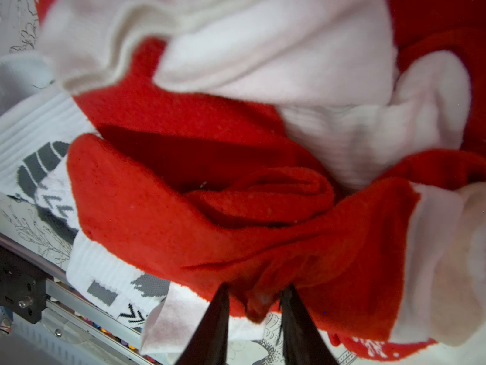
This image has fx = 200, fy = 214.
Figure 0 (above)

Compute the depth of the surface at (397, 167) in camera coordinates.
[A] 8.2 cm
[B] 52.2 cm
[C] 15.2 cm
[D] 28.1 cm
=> A
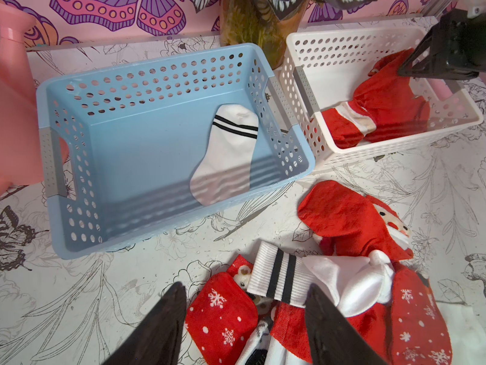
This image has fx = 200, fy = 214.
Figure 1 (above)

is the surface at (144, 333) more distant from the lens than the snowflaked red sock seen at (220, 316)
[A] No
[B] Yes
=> A
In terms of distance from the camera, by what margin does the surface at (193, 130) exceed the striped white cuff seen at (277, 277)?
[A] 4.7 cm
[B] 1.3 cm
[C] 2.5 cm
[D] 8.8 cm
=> D
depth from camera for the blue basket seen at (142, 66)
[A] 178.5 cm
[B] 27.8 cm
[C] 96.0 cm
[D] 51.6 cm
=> B
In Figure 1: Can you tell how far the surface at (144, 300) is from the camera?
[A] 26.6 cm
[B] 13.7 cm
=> A
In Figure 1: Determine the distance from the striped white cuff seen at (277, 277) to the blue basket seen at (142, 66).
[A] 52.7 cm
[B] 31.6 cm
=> B
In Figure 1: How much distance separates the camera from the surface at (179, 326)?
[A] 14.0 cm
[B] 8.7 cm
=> B
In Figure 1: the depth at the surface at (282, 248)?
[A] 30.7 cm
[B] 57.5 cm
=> A
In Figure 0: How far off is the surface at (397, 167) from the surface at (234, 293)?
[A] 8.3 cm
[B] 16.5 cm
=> A
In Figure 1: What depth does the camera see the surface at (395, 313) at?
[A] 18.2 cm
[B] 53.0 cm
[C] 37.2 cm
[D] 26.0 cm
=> D
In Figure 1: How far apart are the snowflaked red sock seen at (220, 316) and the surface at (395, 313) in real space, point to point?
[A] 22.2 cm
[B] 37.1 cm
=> A
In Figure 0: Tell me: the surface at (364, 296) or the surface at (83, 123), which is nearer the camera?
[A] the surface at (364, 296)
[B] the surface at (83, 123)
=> A
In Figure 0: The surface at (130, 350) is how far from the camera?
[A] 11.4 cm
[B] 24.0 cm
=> B
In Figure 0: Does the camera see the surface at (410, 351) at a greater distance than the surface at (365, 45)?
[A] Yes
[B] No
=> A
